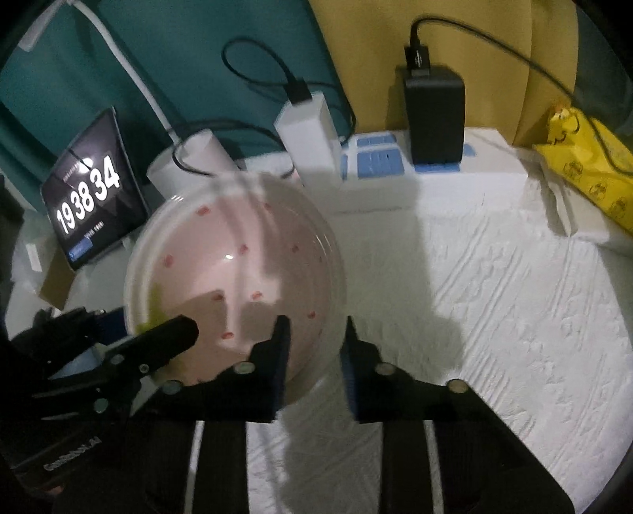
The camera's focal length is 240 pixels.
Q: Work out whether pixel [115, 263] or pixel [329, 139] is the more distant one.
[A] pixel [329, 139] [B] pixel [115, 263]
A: [B]
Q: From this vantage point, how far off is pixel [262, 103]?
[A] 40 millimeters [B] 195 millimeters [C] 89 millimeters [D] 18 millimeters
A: [B]
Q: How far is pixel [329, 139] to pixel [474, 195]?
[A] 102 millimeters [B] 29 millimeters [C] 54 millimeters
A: [A]
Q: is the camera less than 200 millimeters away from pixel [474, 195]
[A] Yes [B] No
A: [A]
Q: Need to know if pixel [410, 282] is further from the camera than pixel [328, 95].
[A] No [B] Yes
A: [A]
